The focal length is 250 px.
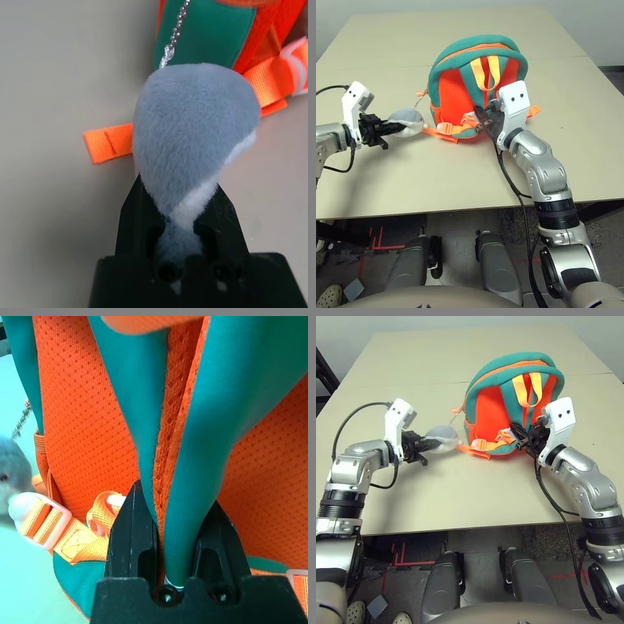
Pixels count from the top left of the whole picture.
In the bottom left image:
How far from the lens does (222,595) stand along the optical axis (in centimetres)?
6.3

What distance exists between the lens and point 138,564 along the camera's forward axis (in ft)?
0.238

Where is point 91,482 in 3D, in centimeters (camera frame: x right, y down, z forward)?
(-3.8, 0.8, 15.3)

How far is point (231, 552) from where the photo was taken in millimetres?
76

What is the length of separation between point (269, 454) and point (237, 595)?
70 millimetres

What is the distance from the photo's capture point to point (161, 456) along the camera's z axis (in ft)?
0.242

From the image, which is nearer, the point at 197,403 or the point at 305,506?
the point at 197,403

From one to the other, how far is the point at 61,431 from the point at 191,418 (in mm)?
105

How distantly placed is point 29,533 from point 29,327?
118 millimetres

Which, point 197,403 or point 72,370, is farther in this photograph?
point 72,370

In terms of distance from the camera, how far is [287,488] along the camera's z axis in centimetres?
12.0

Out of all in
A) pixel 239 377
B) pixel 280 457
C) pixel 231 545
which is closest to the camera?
pixel 239 377

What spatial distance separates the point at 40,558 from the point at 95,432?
129mm

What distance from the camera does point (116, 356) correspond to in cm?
7.0

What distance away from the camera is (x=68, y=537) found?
159 mm

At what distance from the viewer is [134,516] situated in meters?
0.088

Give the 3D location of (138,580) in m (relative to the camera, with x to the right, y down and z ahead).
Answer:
(-0.004, 0.028, 0.063)
